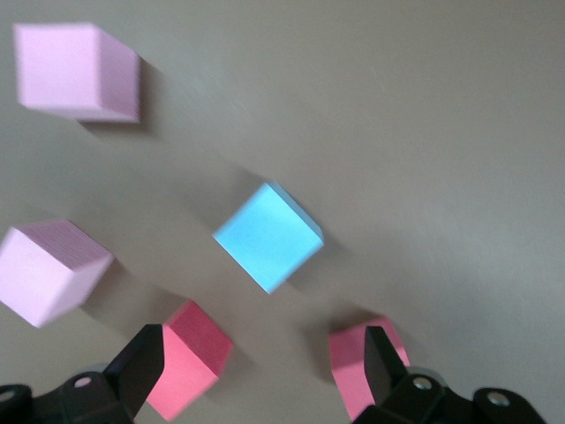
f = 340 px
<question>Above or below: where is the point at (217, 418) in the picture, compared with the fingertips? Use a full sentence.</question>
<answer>The point at (217, 418) appears below the fingertips in the picture.</answer>
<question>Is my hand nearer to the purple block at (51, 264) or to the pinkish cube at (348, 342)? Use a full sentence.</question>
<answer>Measured against the purple block at (51, 264) and the pinkish cube at (348, 342), the gripper tips sit closer to the pinkish cube.</answer>
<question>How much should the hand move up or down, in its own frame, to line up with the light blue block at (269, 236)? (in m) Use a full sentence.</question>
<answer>For the arm to point straight at the light blue block at (269, 236), its up/down shift in the gripper frame is 0.038 m up.</answer>
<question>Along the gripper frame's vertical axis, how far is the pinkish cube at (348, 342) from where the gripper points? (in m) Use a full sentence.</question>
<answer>The TCP, moving up or down in gripper coordinates to center on the pinkish cube at (348, 342), needs to go 0.061 m down.</answer>
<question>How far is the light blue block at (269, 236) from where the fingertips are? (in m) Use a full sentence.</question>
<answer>The light blue block at (269, 236) lies roughly 0.104 m from the fingertips.</answer>
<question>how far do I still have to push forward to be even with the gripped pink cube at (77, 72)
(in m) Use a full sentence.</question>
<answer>The forward distance from the fingertips along the approach axis to the gripped pink cube at (77, 72) is 0.107 m.</answer>
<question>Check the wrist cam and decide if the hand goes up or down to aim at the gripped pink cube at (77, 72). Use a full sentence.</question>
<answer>To point right at the gripped pink cube at (77, 72), the image-frame shift for the gripper is up.</answer>
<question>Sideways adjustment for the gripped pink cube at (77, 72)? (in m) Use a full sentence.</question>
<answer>With respect to the gripper tips, the lateral displacement of the gripped pink cube at (77, 72) is 0.148 m left.</answer>
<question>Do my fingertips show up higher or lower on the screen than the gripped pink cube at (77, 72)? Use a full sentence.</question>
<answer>The fingertips are lower in the photo.</answer>
